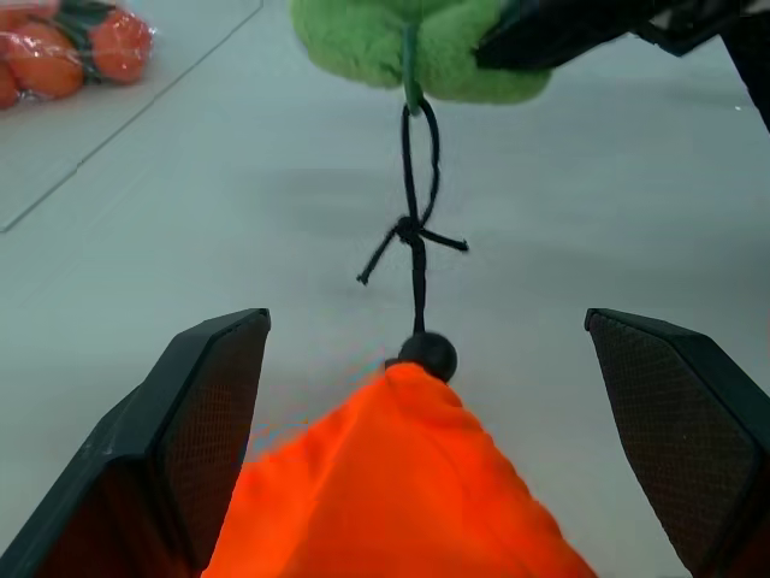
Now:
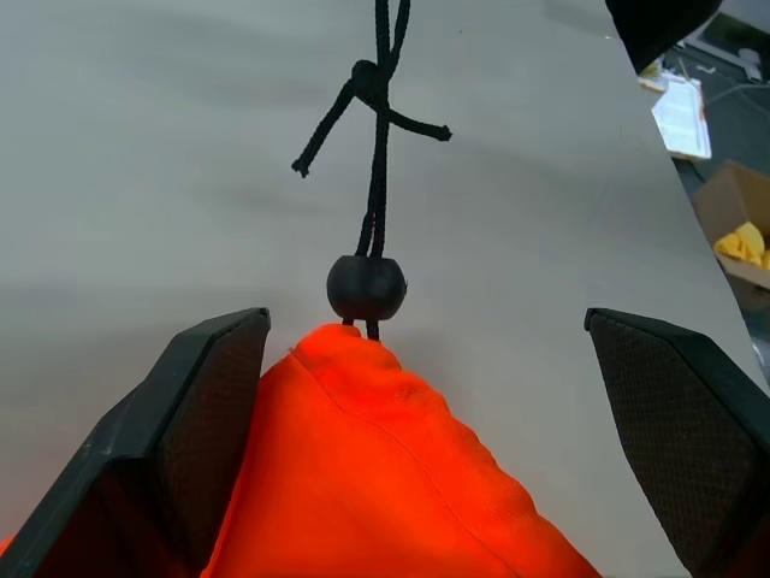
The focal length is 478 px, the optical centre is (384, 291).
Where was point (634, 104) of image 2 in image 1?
out of view
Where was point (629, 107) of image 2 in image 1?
[764, 176]
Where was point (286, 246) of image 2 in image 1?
[399, 316]
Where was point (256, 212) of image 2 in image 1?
[378, 290]
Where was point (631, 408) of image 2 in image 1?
on the gripper
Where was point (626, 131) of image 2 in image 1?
[756, 202]
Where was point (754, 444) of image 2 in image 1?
on the gripper
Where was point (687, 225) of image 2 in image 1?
out of view
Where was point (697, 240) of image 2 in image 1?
out of view
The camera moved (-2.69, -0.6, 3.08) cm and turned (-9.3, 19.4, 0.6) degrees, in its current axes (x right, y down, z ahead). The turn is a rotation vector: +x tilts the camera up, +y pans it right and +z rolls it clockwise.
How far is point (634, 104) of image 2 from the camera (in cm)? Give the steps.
In image 1: out of view, so can't triangulate
Depth by eye ≈ 27.0 cm
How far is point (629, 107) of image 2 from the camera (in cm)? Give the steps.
In image 1: (764, 176)
Lens distortion: too large to triangulate
Depth by eye ≈ 26.7 cm
